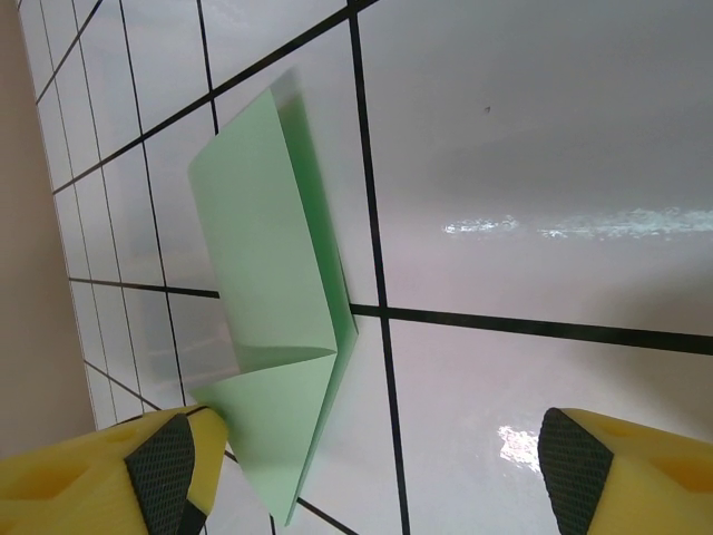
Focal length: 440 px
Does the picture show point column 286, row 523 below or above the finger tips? Below
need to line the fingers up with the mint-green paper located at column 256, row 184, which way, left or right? Left
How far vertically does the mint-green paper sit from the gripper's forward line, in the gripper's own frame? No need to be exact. Up: 2 cm
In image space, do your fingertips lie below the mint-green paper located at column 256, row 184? Yes
